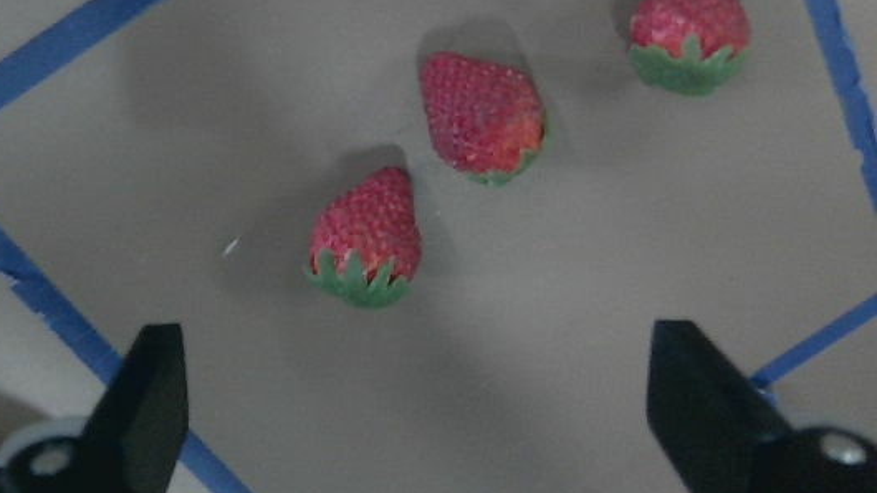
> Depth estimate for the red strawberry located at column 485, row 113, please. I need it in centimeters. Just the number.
20
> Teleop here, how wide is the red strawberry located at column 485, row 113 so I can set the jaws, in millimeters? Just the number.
32
